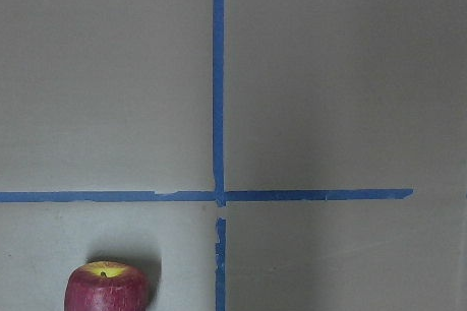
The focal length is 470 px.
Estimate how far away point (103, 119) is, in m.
0.447
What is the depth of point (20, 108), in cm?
44.7
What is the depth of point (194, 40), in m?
0.434
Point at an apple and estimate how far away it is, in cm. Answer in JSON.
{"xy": [107, 293], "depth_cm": 40.3}
